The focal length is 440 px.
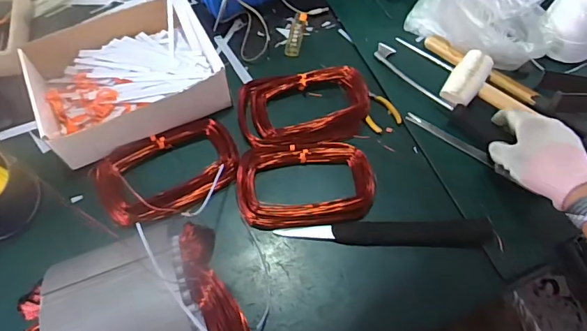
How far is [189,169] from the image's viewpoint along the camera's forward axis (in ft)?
1.983

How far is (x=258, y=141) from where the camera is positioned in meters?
0.619

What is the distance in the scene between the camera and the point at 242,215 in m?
0.557

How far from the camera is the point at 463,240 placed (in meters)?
0.558

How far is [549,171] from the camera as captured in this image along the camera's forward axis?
482mm

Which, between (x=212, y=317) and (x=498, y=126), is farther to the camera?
(x=498, y=126)

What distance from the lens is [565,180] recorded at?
471 millimetres

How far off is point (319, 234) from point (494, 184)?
9.56 inches

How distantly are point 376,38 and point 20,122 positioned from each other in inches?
22.00

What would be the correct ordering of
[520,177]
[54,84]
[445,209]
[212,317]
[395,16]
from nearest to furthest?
[212,317]
[520,177]
[445,209]
[54,84]
[395,16]

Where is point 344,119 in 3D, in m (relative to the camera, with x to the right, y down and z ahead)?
(0.073, -0.065, 0.630)

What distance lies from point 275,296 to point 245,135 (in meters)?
0.224

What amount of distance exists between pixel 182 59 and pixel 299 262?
0.345 m

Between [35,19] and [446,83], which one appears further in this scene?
[35,19]

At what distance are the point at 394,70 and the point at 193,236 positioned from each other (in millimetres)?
420

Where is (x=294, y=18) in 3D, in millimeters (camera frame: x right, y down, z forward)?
(2, -243, 727)

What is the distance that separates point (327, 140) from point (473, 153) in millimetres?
203

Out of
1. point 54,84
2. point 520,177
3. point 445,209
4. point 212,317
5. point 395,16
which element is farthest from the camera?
point 395,16

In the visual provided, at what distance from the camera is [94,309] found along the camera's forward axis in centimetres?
33.4

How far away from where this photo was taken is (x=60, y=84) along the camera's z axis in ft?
2.138

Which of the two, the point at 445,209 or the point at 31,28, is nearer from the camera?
the point at 445,209

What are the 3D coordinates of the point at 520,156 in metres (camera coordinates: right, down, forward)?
(0.265, -0.010, 0.513)

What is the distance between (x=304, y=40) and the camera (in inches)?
28.03
